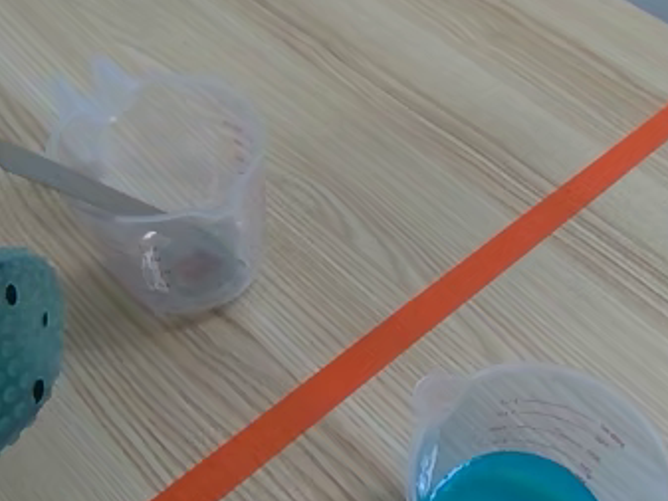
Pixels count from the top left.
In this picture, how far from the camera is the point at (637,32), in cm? Approximately 55.5 cm.
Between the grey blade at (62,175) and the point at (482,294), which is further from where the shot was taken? The point at (482,294), it's more distant.
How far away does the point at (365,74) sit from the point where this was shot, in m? Its depth is about 0.526 m.
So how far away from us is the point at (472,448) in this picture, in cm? About 31.5 cm.
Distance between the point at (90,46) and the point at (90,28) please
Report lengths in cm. Approximately 1.9 cm.
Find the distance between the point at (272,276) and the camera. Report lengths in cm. Looks like 42.1 cm.
